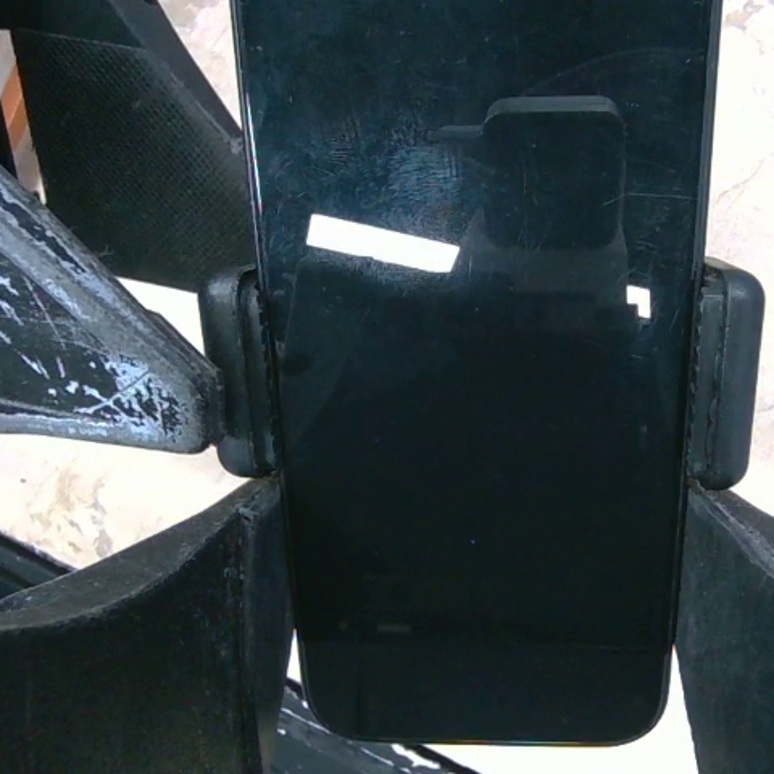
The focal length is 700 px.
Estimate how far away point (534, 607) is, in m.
0.128
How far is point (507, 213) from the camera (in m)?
0.109
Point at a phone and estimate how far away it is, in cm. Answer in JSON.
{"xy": [481, 129], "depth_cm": 10.5}
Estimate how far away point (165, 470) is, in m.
0.383
